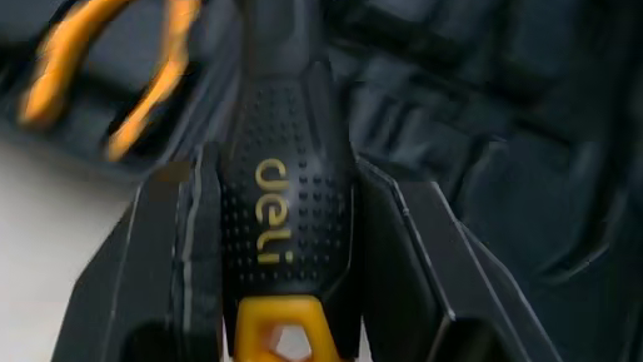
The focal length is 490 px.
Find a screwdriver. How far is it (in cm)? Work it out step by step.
Location: (287, 169)
Endpoints: (221, 156), (350, 152)
Apparent size = √((350 − 221)² + (156 − 152)²) = 129 px
Real size ≈ 2.1 cm
Depth = focal length × real size ÷ apparent size = 490 × 2.1 ÷ 129 = 8.0 cm
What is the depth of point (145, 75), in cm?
19.2
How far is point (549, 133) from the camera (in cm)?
18.8
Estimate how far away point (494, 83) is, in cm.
19.4
